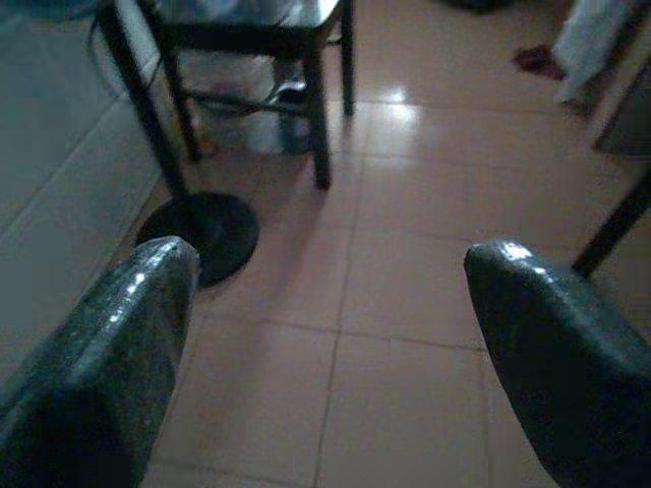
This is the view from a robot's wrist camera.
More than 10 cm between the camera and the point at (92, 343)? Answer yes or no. no
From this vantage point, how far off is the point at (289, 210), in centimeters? around 103.1 cm
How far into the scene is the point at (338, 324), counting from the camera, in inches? around 33.2 in
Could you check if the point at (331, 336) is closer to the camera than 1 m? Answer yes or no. yes
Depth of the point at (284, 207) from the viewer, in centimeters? around 104.0 cm
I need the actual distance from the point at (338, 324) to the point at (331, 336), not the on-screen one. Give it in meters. around 0.028 m
